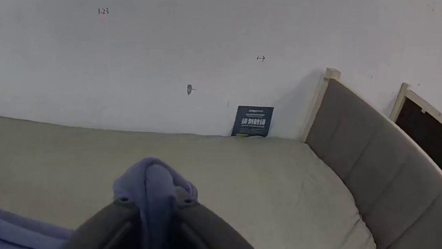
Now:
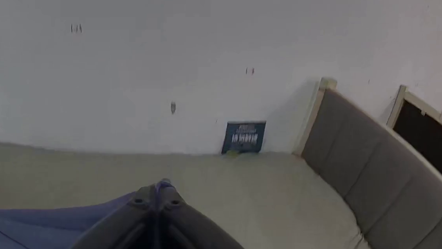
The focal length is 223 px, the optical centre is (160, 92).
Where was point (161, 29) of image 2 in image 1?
[181, 17]
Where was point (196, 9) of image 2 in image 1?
[213, 0]
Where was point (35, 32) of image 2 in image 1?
[61, 16]
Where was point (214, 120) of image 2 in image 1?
[226, 103]
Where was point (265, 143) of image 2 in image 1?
[272, 128]
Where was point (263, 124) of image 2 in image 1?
[271, 109]
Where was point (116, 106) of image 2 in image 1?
[135, 87]
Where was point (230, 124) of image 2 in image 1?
[241, 107]
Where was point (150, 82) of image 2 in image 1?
[168, 66]
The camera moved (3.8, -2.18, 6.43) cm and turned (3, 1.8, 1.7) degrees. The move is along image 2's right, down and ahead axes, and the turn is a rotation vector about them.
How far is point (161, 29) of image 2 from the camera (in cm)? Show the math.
In image 1: (181, 17)
Lens distortion: small
Corrected for the turn = (181, 17) rotated by (-3, -1.8, -1.7) degrees = (172, 29)
Shift in x = 172 - 161 = 11 px
Pixels from centre = 172 - 160 = 12 px
Depth = (focal length * move right - pixels from centre * move ahead) / shift = (223 * 3.8 - 12 * 6.43) / 11 = (847.4 - 77.16) / 11 = 770.24 / 11 = 70.0 cm
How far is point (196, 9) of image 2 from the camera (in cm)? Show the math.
In image 1: (213, 0)
Lens distortion: too large to triangulate
Estimated depth: about 68.0 cm
